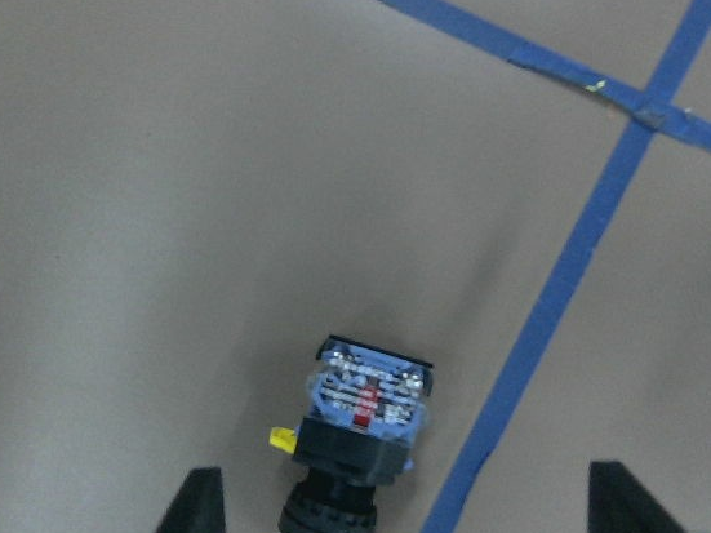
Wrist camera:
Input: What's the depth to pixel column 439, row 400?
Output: 20.6 centimetres.
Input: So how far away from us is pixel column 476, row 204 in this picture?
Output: 20.8 centimetres.
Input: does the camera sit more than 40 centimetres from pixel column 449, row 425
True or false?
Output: False.
